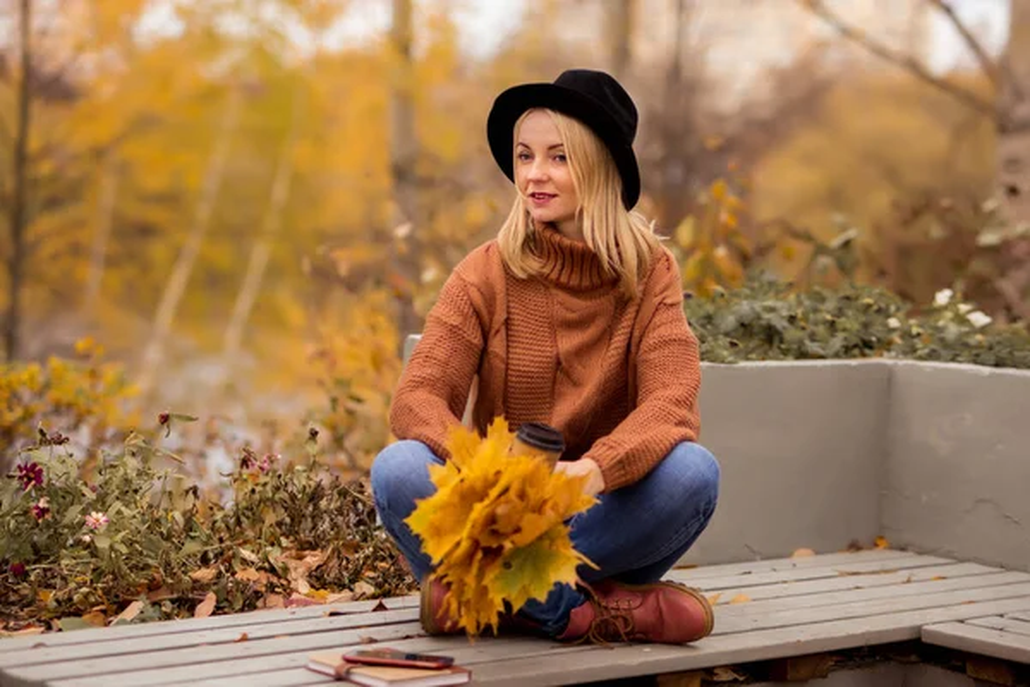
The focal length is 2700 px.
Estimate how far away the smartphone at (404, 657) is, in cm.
522.9
